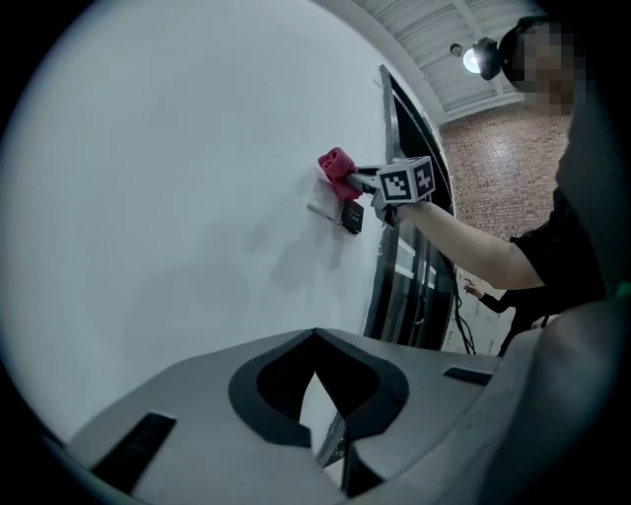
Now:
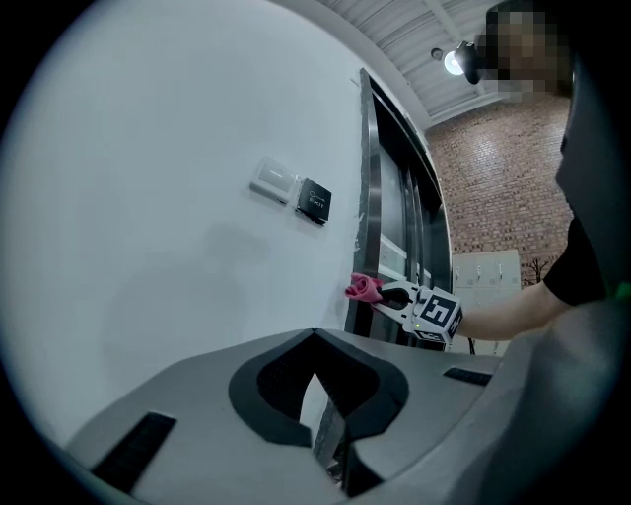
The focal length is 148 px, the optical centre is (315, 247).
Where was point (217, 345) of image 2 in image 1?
[284, 331]
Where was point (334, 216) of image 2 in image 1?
[365, 227]
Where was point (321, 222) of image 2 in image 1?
[356, 233]
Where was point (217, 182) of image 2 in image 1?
[282, 203]
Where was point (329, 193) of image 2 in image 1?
[362, 208]
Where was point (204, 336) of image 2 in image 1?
[275, 325]
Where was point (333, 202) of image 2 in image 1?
[364, 215]
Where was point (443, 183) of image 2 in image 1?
[454, 182]
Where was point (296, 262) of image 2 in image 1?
[338, 266]
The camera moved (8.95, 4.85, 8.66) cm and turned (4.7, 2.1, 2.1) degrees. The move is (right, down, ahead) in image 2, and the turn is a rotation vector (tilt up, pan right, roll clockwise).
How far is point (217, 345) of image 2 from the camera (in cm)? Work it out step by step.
Match in image 1: (284, 331)
Lens distortion: too large to triangulate
Estimated depth ≈ 19.4 cm
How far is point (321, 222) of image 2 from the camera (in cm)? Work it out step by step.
Match in image 1: (356, 233)
Lens distortion: small
With the camera's turn undone = (356, 233) rotated by (-4.7, -2.1, -2.1) degrees = (350, 244)
Disparity in x = 350 - 321 = 29 px
Pixels from centre = 350 - 315 = 35 px
Depth = (focal length · move right - pixels from centre · move ahead) / disparity = (148 · 8.95 - 35 · 8.66) / 29 = (1324.6 - 303.1) / 29 = 1021.5 / 29 = 35.2 cm
